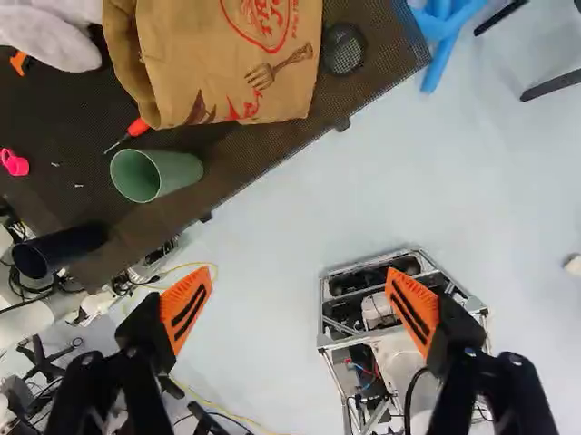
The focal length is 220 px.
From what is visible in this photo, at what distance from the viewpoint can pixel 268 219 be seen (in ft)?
3.956

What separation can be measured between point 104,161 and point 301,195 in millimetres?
792

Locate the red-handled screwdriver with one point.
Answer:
(139, 127)

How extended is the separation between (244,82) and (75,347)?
98.16 inches

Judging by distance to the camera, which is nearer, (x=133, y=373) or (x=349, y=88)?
(x=133, y=373)

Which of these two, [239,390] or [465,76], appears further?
[239,390]

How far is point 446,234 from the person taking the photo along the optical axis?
44.47 inches

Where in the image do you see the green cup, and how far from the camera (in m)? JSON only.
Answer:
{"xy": [182, 171], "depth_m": 0.426}

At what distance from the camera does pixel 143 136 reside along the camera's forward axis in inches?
19.80

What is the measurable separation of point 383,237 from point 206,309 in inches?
47.48

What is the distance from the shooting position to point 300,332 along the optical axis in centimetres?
141.2

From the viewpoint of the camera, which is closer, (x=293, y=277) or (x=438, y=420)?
(x=438, y=420)

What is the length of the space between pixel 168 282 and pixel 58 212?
926mm

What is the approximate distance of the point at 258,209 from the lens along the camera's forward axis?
3.920ft

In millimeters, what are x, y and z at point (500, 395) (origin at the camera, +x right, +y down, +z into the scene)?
(97, 81, 100)

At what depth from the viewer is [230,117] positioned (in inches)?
9.73

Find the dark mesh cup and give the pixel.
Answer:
[345,47]

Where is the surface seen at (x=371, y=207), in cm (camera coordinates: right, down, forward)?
(37.9, -10.6, 113.2)

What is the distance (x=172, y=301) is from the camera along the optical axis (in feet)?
0.433

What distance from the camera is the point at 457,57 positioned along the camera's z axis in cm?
90.4
